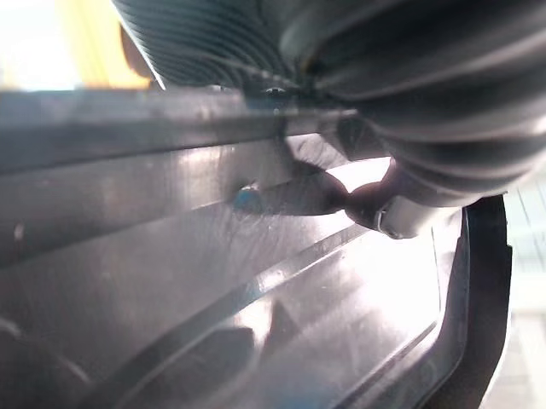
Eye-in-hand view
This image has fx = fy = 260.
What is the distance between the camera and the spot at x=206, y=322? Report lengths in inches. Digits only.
4

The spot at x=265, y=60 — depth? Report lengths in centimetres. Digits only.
7

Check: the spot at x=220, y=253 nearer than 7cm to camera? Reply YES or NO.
NO.

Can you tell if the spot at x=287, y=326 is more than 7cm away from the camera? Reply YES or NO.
YES.

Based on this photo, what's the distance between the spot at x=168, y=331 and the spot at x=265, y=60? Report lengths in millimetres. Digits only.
91

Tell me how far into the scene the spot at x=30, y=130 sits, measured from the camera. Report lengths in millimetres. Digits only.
43

